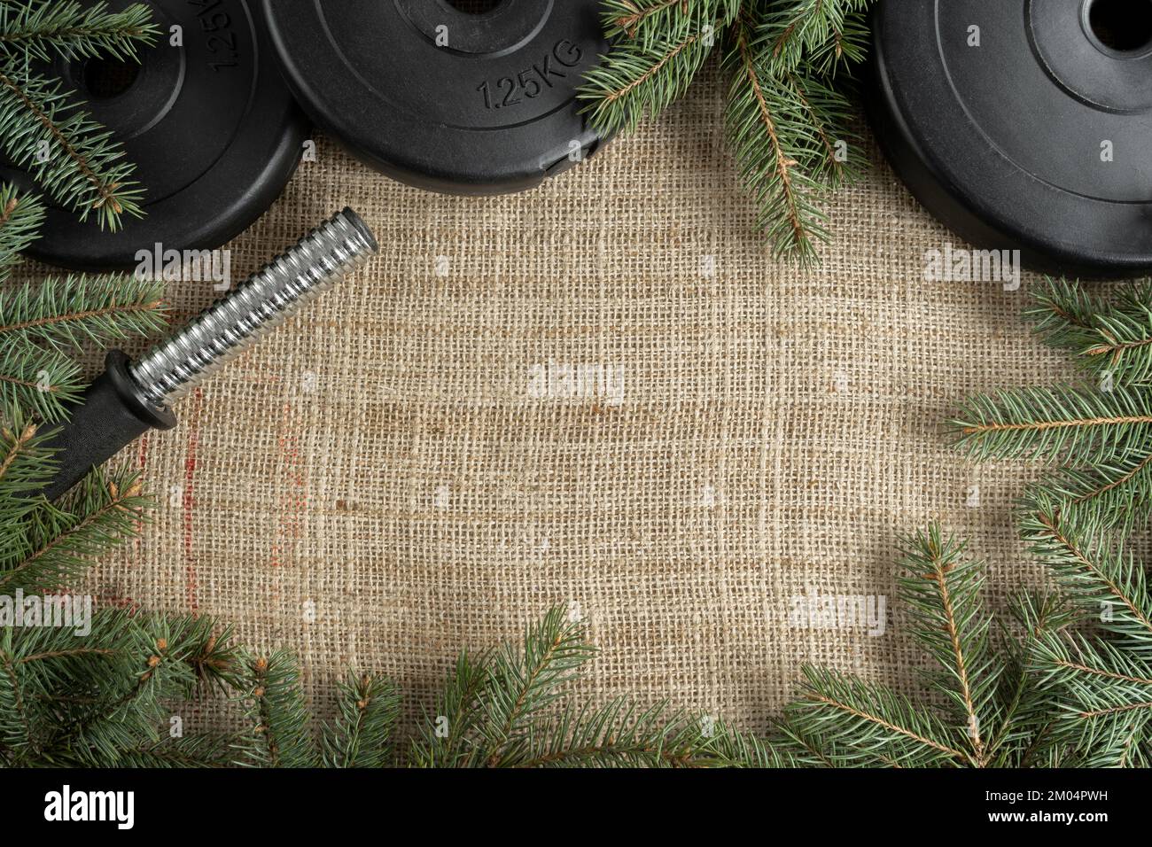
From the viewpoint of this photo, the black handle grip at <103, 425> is 0.553 m away.
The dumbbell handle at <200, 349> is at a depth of 0.560 m.
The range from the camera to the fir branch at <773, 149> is 0.556 m.
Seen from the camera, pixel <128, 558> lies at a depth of 0.584 m.
